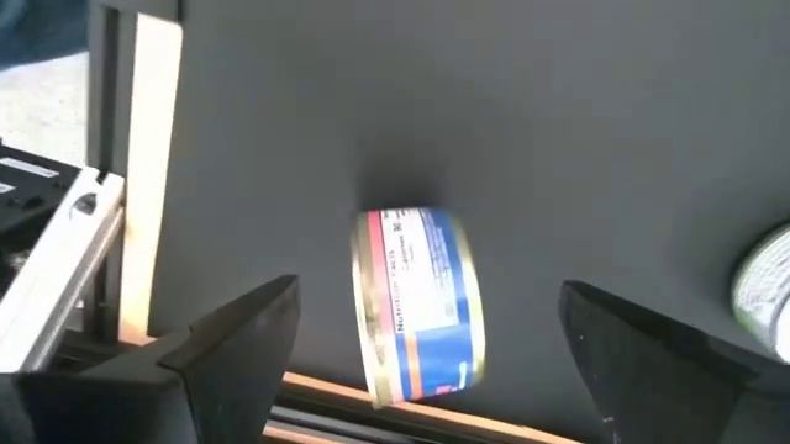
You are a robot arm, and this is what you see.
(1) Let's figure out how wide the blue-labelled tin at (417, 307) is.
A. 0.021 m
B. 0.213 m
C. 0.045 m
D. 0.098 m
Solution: C
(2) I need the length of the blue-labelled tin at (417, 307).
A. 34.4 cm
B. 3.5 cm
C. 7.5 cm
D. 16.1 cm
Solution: C
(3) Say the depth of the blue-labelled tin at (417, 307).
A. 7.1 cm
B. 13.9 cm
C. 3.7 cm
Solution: B
